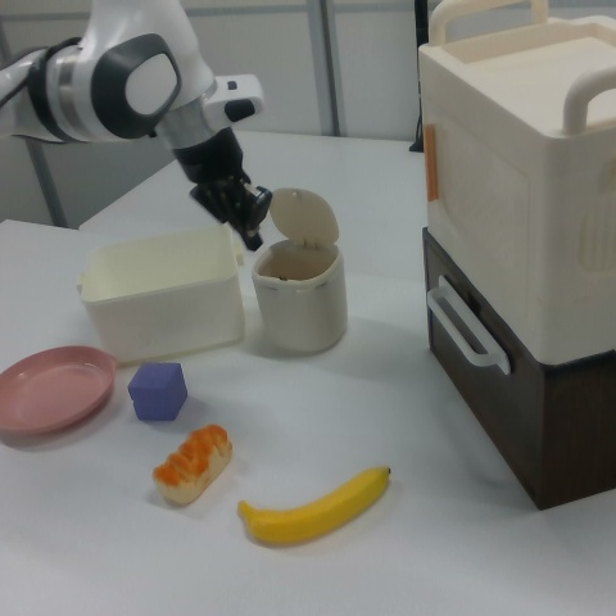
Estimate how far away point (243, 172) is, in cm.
92.2
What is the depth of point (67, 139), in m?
0.812
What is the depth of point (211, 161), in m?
0.891
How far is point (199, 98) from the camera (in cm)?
84.3
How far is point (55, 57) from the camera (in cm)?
77.9
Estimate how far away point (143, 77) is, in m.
0.757
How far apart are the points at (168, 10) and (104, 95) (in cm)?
12.4
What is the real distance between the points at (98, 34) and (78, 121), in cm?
8.6
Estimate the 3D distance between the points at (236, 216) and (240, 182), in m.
0.053
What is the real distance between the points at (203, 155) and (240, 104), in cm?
7.3
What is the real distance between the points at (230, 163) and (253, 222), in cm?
8.4
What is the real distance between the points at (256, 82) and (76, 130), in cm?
21.2
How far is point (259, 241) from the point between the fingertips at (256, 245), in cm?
1.7
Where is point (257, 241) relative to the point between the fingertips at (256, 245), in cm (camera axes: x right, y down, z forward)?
0.3, -0.3, -1.9
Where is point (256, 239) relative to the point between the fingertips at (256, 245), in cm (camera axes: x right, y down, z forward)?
0.2, -0.6, -2.2
